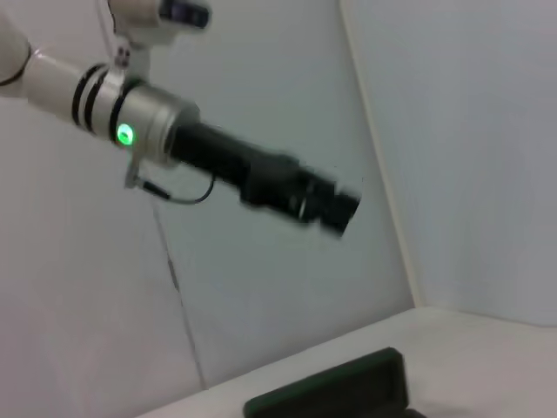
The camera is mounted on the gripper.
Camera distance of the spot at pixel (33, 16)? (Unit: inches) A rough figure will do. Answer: 30 inches
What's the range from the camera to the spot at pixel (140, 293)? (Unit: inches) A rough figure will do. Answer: 32 inches
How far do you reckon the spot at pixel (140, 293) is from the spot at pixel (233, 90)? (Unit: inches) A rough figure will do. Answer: 14 inches
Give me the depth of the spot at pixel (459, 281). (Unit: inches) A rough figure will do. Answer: 32 inches
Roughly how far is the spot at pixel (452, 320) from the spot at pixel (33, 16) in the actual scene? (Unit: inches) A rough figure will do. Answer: 30 inches
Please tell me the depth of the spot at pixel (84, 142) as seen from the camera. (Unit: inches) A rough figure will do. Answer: 31 inches
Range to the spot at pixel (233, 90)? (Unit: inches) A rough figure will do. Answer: 34 inches
